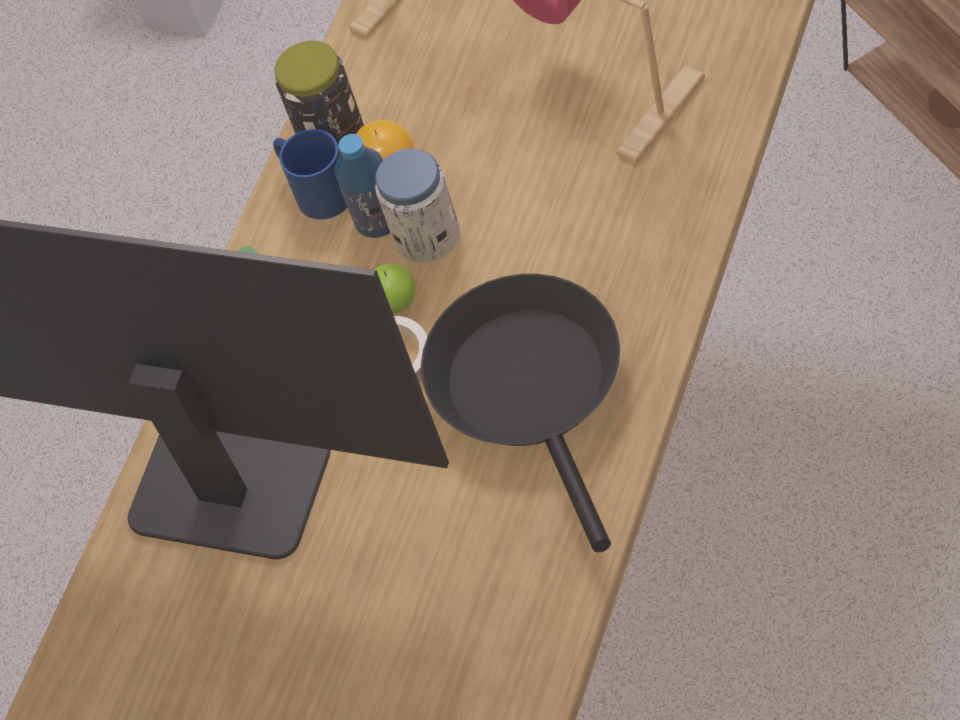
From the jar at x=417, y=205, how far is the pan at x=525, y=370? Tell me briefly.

Somewhere around 0.24 metres.

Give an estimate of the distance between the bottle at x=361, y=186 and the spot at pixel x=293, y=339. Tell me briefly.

Estimated: 0.48 metres.

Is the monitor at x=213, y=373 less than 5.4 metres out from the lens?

yes

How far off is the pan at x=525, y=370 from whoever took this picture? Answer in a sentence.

Its depth is about 2.53 metres.

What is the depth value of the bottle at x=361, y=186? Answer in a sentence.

I'd say 2.59 metres.

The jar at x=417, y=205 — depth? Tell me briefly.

Roughly 2.55 metres.

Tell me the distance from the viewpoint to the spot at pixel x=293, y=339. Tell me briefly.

2.15 metres from the camera.

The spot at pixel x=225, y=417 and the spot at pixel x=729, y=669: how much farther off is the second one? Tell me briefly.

Roughly 0.69 metres.

